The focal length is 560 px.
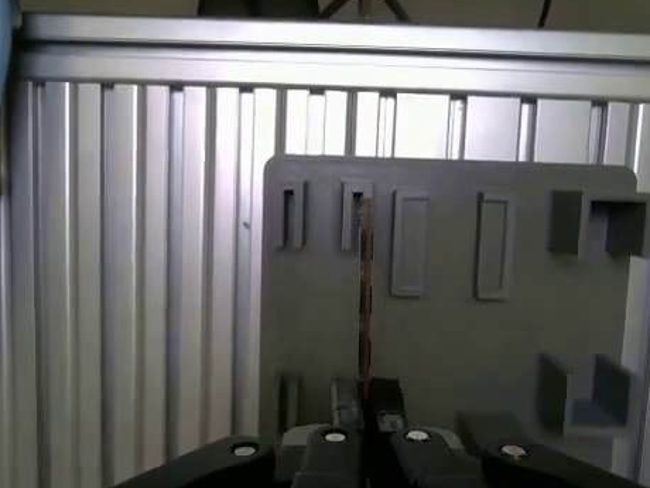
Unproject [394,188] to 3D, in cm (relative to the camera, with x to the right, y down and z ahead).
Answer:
(3.8, -3.0, 30.6)

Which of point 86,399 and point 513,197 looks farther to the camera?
point 86,399

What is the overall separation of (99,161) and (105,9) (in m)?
1.028

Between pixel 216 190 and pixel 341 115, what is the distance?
82 millimetres

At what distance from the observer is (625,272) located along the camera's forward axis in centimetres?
31.3

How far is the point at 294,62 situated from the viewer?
0.312m

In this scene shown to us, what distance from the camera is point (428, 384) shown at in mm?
320

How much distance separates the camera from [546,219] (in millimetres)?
309

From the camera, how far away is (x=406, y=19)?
2.732 feet

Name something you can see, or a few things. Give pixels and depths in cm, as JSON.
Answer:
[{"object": "grey holder plate", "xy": [459, 327], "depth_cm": 31.6}]

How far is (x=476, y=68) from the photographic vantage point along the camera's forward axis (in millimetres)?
311

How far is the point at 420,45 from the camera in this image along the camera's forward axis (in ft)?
1.013

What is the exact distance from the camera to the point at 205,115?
1.036 ft

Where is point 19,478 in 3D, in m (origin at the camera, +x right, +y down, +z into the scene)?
(-0.188, 0.144, 0.338)

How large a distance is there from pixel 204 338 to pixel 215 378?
0.97 inches

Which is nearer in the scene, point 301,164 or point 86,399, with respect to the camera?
point 301,164

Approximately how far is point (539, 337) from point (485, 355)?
32mm
